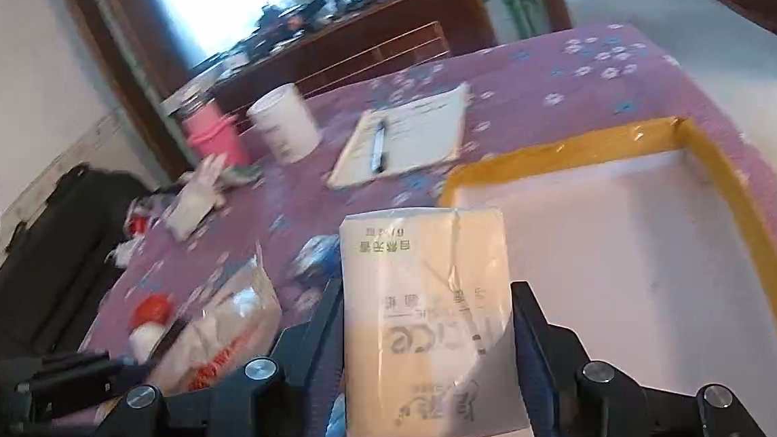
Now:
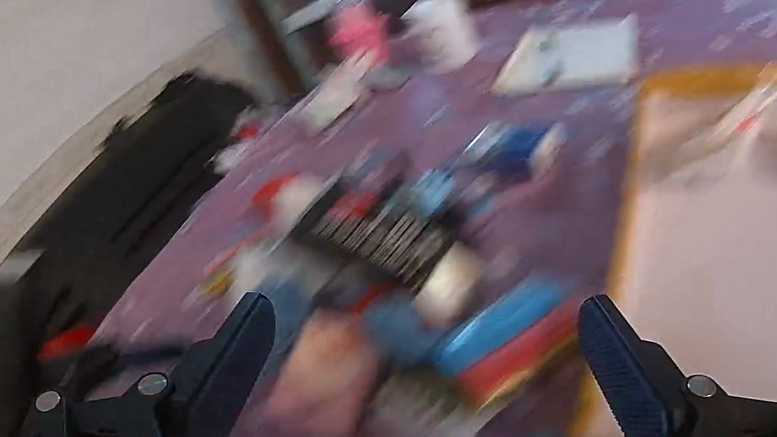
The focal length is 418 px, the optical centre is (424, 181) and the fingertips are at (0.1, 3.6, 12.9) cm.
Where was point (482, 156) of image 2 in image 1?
[308, 266]
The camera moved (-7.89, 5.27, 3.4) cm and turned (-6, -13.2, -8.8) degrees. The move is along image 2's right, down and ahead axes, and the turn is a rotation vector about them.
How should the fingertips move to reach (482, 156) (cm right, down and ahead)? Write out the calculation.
Same point in image 1: (308, 266)
Lens distortion: too large to triangulate
Depth by eye ≈ 36.2 cm
Right of the camera = (x - centre x) × depth / focal length = (482 - 424) × 36.2 / 418 = 5.0 cm
Down from the camera = (y - centre y) × depth / focal length = (156 - 181) × 36.2 / 418 = -2.2 cm
From the fingertips = (right, down, depth) - fingertips = (5.0, -2.2, 36.2) - (0.1, 3.6, 12.9) = (4.9, -5.8, 23.3) cm
Would closing now pinch that exact spot? no
